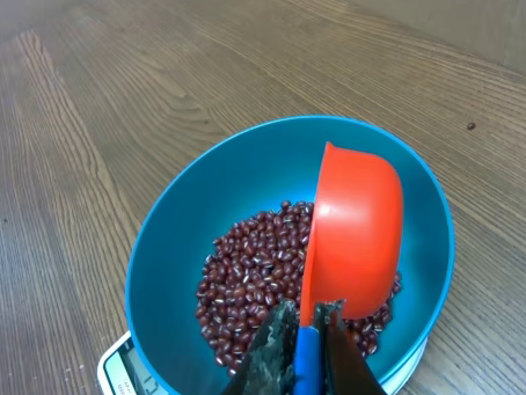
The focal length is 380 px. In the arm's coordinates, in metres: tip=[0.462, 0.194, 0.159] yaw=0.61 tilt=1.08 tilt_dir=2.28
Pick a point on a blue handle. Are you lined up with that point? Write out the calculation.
Blue handle: at (308, 360)
Where the gripper would land if lowered straight down: below the picture
Gap right in the picture ≈ 0.004 m
Gap up in the picture ≈ -0.012 m (measured in the arm's xy plane; from this camera angle, the point appears above the landing spot)
Picture right, in the arm's axes = (cos(yaw), sin(yaw)) = (cos(0.61), sin(0.61)) = (0.820, 0.573)
Picture up, in the arm's axes = (-sin(yaw), cos(yaw)) = (-0.573, 0.820)
Move = gap right × picture right + gap up × picture up = 0.004 × (0.820, 0.573) + (-0.012) × (-0.573, 0.820) = (0.010, -0.008) m
Goal = tip + move = (0.462, 0.194) + (0.010, -0.008) = (0.472, 0.186) m
Distance to move = √(0.010² + (-0.008)²) = 0.013 m
Lined up (within 0.02 m)? 0.013 < 0.02, so yes
